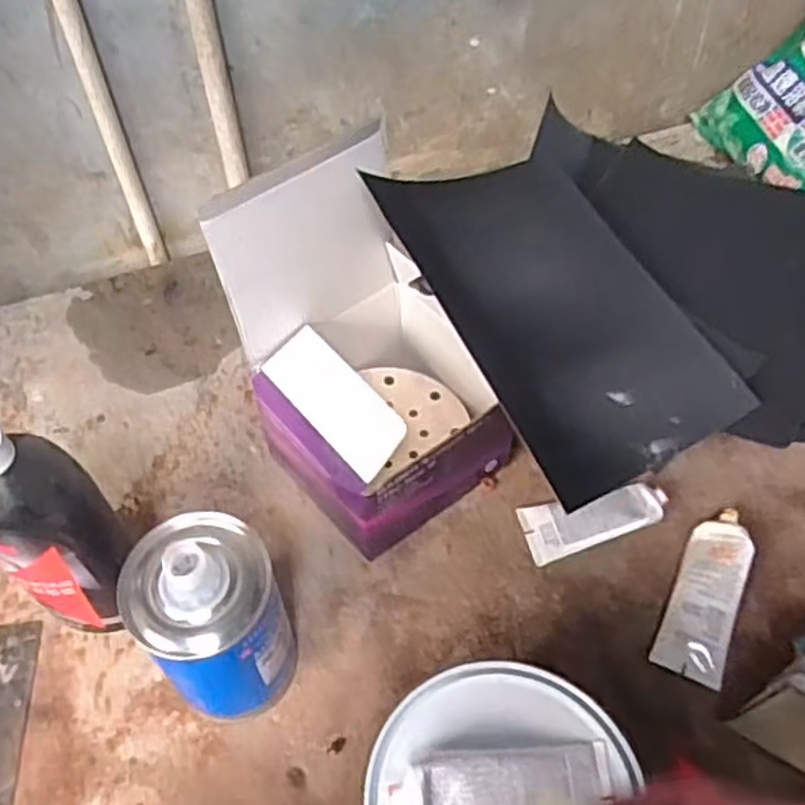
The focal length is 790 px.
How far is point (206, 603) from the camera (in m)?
0.512
